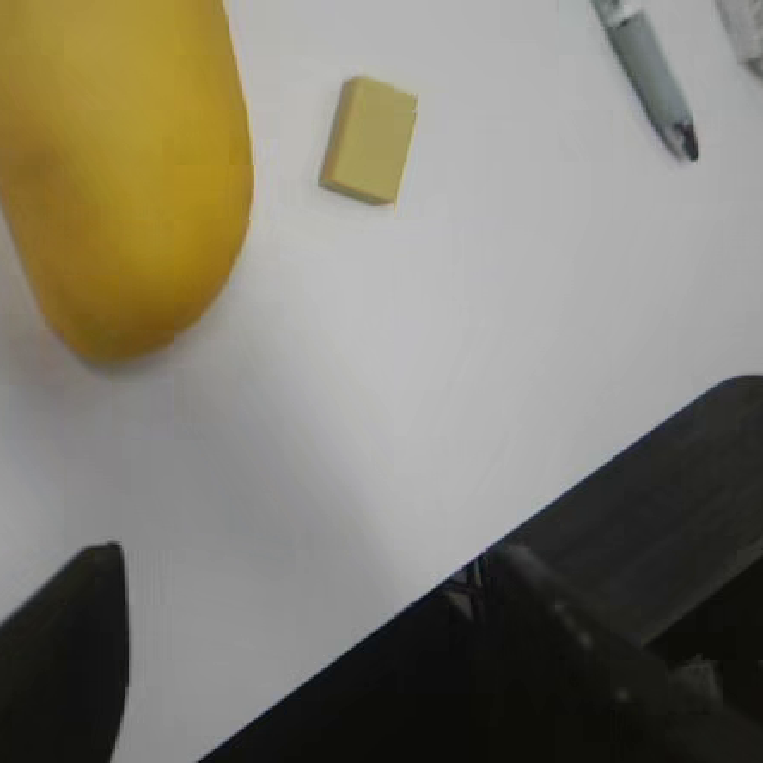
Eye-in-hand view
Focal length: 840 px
**Question:** Estimate the distance between the fingertips and the mango @ (98, 172).
Options: 100 millimetres | 48 millimetres | 443 millimetres | 211 millimetres
**Answer:** 100 millimetres

